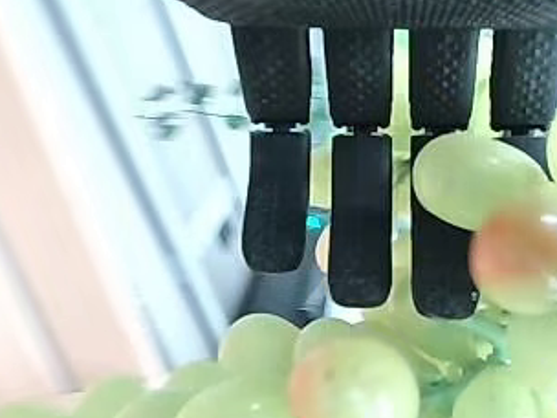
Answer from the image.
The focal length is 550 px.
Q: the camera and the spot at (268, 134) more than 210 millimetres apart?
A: No
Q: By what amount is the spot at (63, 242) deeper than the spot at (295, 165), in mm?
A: 281 millimetres
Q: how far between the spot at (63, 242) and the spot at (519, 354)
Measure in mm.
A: 351 millimetres
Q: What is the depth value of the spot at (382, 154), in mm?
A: 118 millimetres
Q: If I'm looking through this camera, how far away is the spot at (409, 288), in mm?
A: 125 millimetres
